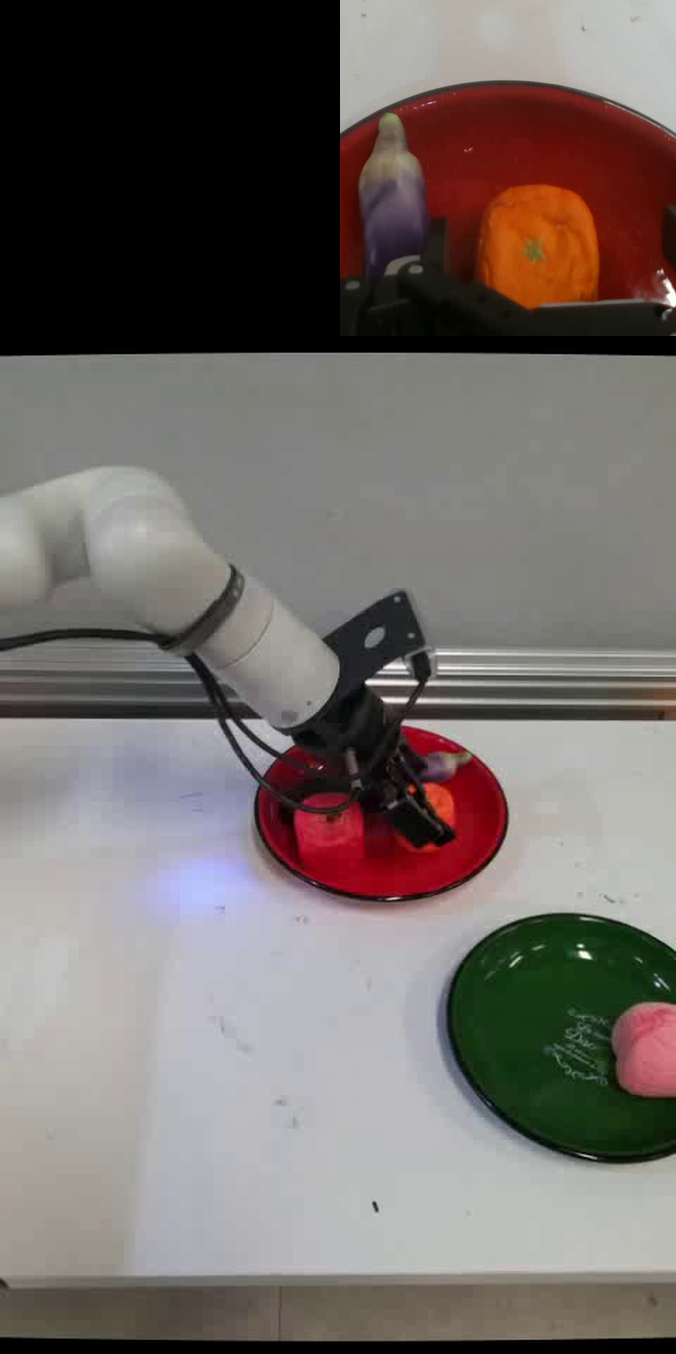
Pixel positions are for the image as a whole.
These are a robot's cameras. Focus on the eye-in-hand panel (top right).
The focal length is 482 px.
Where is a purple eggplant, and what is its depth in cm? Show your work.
Position in the image: (393, 196)
Endpoints: (359, 197), (424, 191)
Span in pixels = sqrt((424 - 359)^2 + (197 - 191)^2) = 65 px
Actual span ≈ 2.9 cm
Distance = focal length * actual span / span in pixels = 482 * 2.9 / 65 = 21.5 cm
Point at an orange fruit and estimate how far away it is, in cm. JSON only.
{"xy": [537, 242], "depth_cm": 19.0}
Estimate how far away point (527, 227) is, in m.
0.192
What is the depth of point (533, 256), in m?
0.188
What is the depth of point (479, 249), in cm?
19.4
